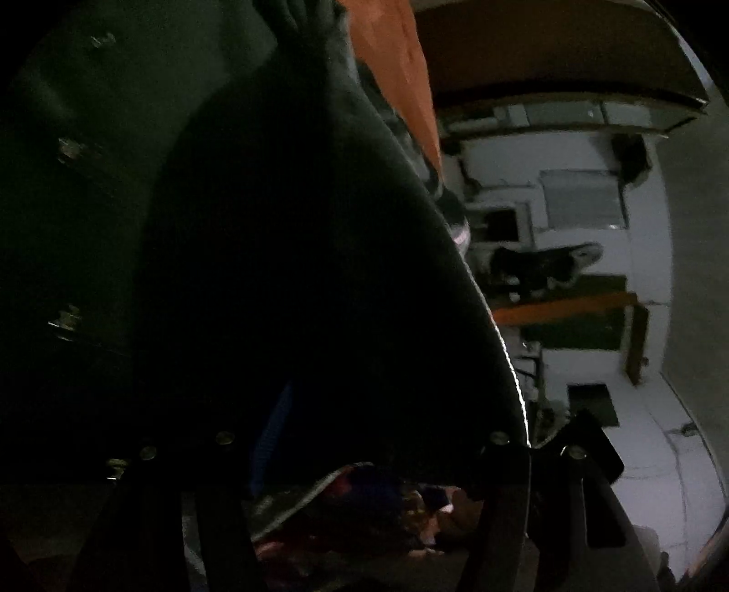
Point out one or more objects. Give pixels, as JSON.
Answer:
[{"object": "wooden desk", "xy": [569, 305]}, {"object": "orange blanket", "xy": [391, 68]}, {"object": "patterned cloth", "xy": [364, 509]}, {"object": "dark jacket", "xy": [296, 251]}]

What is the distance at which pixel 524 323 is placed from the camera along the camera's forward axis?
0.715 metres
